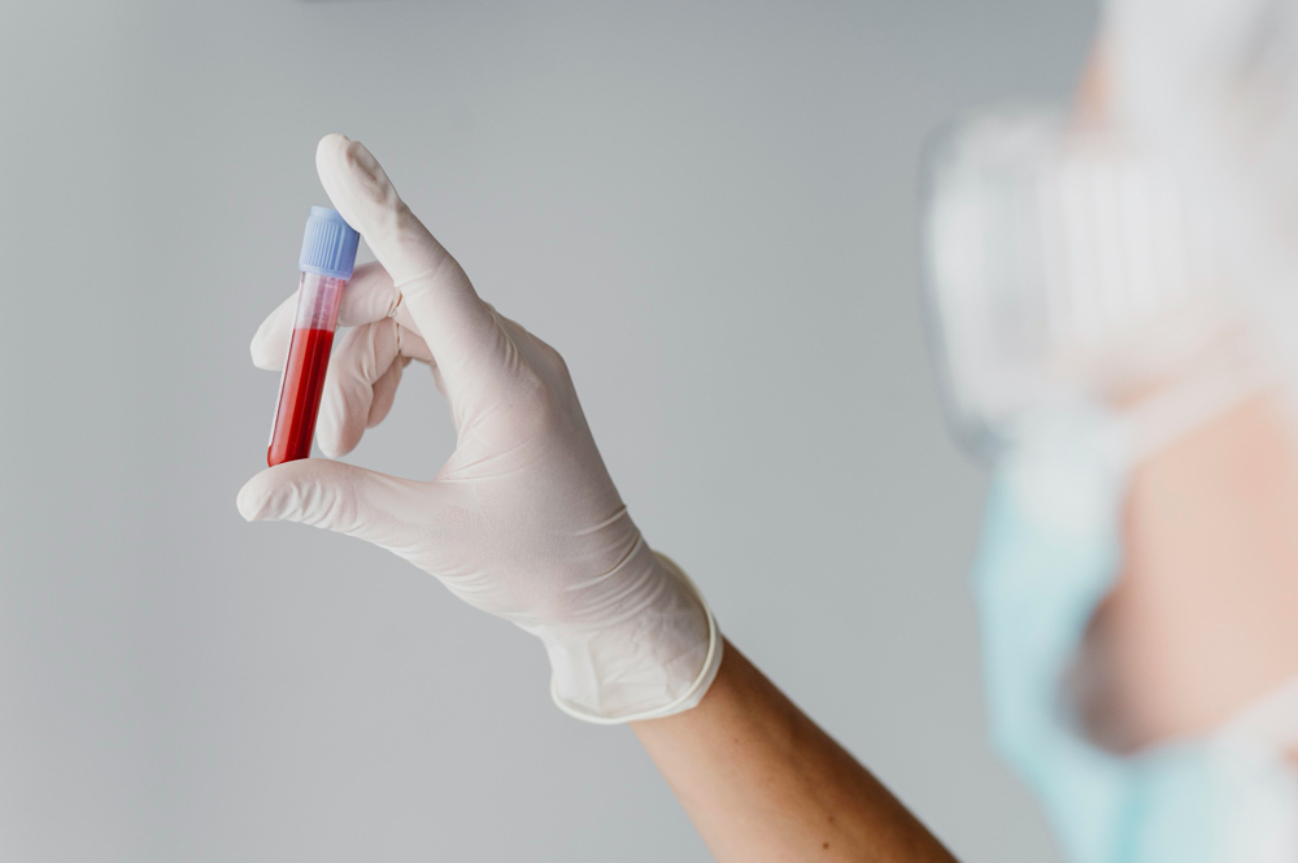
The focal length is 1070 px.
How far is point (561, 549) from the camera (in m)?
0.354
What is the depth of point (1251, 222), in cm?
20.7
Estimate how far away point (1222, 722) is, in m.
0.257
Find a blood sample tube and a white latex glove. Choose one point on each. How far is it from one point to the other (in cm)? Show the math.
Blood sample tube: pixel (310, 331), depth ≈ 32.2 cm
White latex glove: pixel (493, 478), depth ≈ 34.3 cm
Offset in the image plane ≈ 6.9 cm
Depth offset = 34.3 - 32.2 = 2.1 cm
Total distance = sqrt(offset in the image plane^2 + depth offset^2) = sqrt(6.9^2 + 2.1^2) = 7.2 cm
